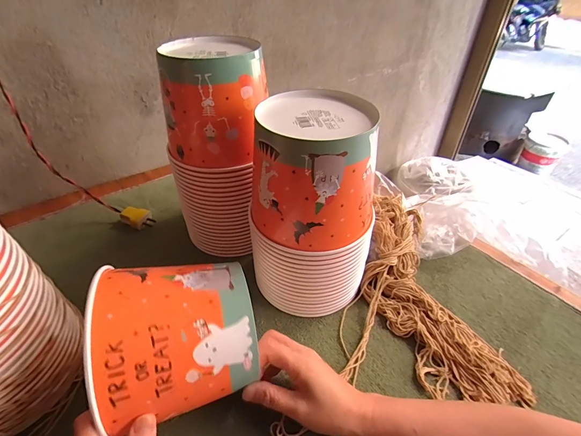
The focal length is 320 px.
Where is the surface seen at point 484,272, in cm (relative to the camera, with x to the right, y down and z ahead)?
(30.4, 8.5, 49.5)

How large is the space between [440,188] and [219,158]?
3.380 feet

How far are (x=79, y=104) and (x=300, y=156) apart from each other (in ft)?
1.750

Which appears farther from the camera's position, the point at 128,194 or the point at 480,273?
the point at 128,194

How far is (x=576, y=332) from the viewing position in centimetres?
42.2

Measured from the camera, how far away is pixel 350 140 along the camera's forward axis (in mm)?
295

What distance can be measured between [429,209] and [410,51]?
817 millimetres

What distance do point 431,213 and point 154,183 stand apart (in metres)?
0.562

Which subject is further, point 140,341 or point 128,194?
point 128,194

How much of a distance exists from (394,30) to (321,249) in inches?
36.54

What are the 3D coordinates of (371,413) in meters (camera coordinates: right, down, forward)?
(0.079, 0.191, 0.309)

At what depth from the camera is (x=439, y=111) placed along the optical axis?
1.424 m

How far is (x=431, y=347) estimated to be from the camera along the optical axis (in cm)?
39.6

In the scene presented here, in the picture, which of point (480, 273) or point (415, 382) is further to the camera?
point (480, 273)

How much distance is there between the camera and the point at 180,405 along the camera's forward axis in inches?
11.05

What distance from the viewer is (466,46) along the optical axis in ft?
4.156

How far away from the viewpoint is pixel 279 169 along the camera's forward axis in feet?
1.039

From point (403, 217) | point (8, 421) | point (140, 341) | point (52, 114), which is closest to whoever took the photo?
point (140, 341)

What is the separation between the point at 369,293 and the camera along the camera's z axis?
454 millimetres

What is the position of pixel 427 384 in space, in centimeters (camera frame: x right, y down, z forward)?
(16.0, 19.4, 36.9)

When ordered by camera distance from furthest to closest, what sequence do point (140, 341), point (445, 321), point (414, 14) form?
point (414, 14), point (445, 321), point (140, 341)

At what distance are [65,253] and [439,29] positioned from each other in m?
1.314

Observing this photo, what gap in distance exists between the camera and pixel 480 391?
1.185 ft
